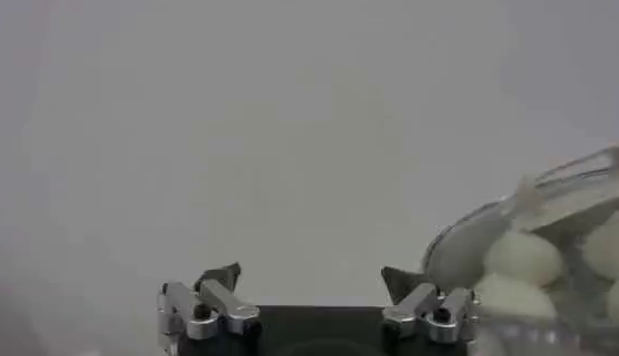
From the viewpoint of this photo, the spot at pixel (97, 261) is 532 mm away.
distance from the spot at pixel (59, 23) to the spot at pixel (115, 238) is roughly 318 mm
Relative to the camera, the spot at pixel (558, 91) sits at a depth of 568 mm.
Straight-line distance, the spot at pixel (145, 2) to the spot at pixel (65, 337): 511 mm.
